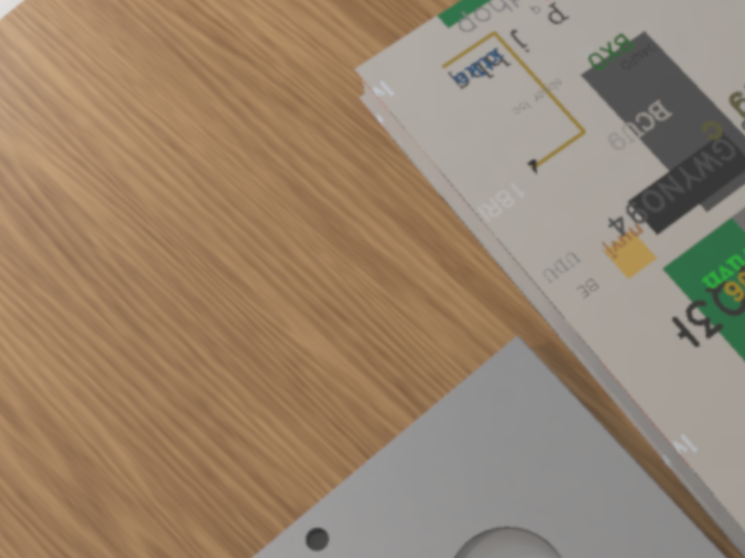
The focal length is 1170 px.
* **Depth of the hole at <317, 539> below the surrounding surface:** 9 mm
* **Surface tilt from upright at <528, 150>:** 90 deg
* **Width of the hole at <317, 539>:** 7 mm
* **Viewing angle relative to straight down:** 22 deg
